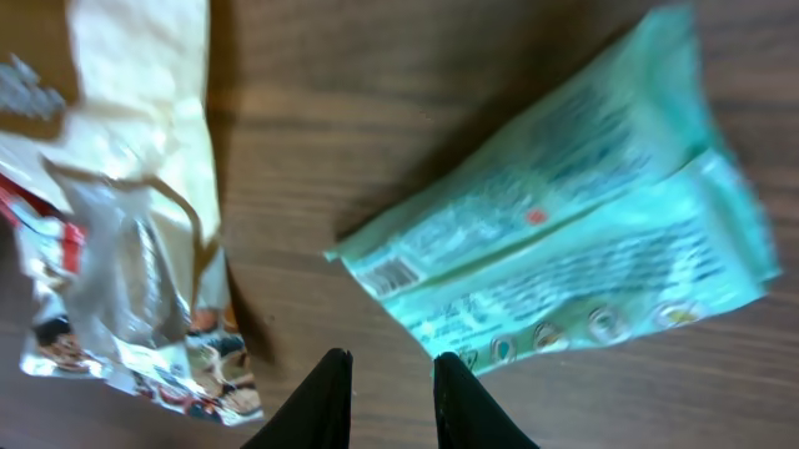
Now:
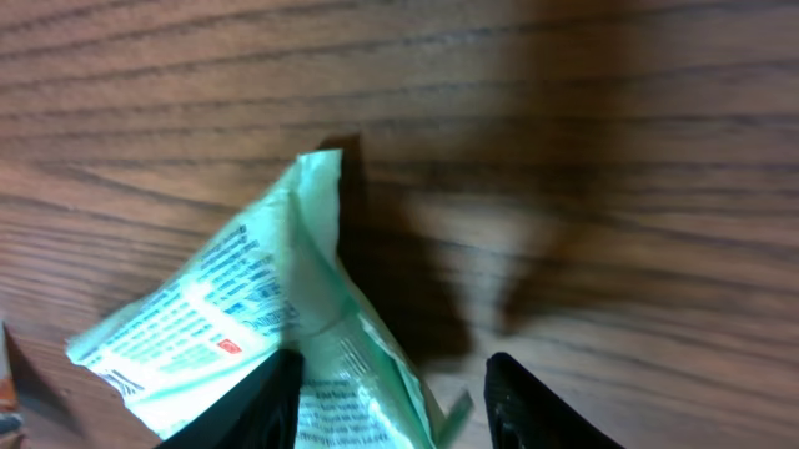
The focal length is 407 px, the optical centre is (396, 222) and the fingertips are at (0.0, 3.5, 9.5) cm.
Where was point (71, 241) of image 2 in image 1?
[324, 158]
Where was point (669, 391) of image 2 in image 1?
out of view
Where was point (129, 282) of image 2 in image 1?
[378, 194]
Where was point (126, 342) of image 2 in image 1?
[424, 227]
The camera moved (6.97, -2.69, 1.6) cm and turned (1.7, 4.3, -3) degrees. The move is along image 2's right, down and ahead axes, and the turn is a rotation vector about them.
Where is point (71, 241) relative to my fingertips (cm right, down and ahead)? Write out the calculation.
Match in image 1: (324, 158)
Lens distortion: small
Without the rotation = (324, 158) rotated by (-1.7, -4.3, 3) degrees = (296, 165)
Disparity in x = 296 - 71 = 225 px
Pixels from centre = 296 - 396 = -100 px
Depth = (focal length × move right - pixels from centre × move ahead) / disparity = (407 × 6.97 - (-100) × 1.6) / 225 = (2836.79 - (-160)) / 225 = 2996.79 / 225 = 13.3 cm
Right of the camera ≈ -10.8 cm
Down from the camera ≈ 0.6 cm
Offset = (right, down, depth) - fingertips = (-10.8, 0.6, 13.3) - (0.0, 3.5, 9.5) = (-10.8, -2.9, 3.8) cm
Would closing now pinch that exact spot? no
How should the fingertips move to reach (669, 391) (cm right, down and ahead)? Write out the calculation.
Match in image 1: out of view, so can't triangulate
Estimated depth ≈ 9.6 cm
Right of the camera = (x - centre x) × depth / focal length = (669 - 396) × 9.6 / 407 = 6.4 cm
Down from the camera = (y - centre y) × depth / focal length = (391 - 222) × 9.6 / 407 = 4.0 cm
Offset = (right, down, depth) - fingertips = (6.4, 4.0, 9.6) - (0.0, 3.5, 9.5) = (6.4, 0.5, 0.1) cm
Would closing now pinch that exact spot? no
